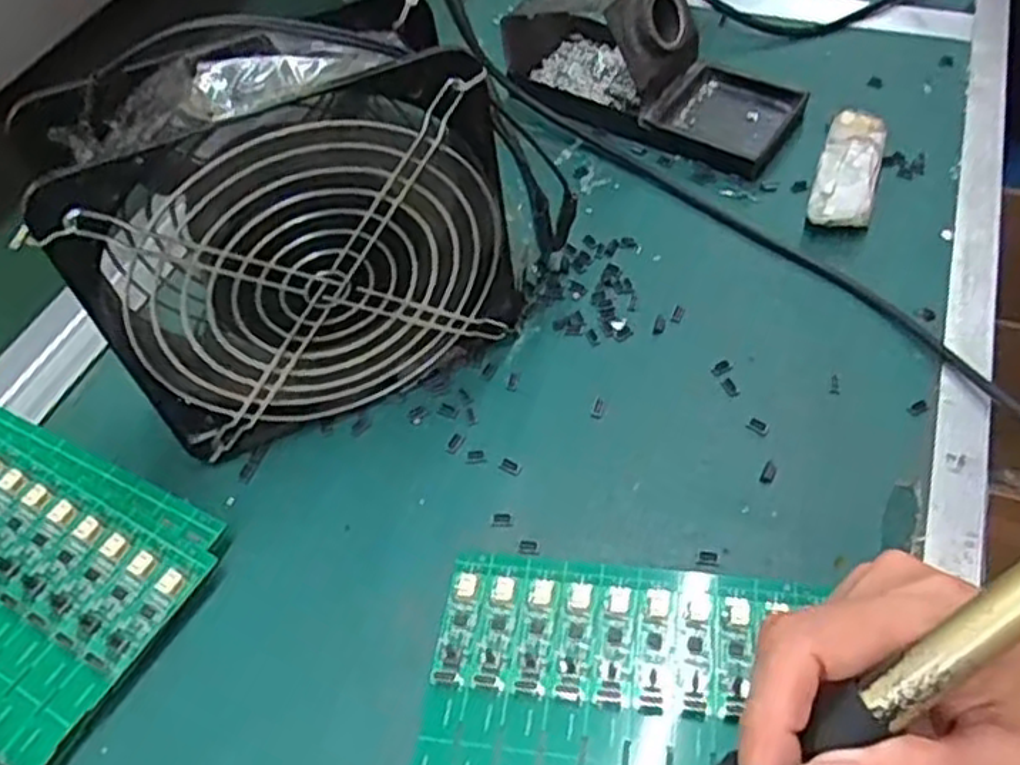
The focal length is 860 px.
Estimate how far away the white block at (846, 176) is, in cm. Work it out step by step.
Edge pixels: (859, 111), (835, 228)
Real size ≈ 6.1 cm
Size in the image = √((859 - 835)² + (228 - 111)²) = 119 px
Depth = focal length × real size / size in the image = 860 × 6.1 / 119 = 44.1 cm
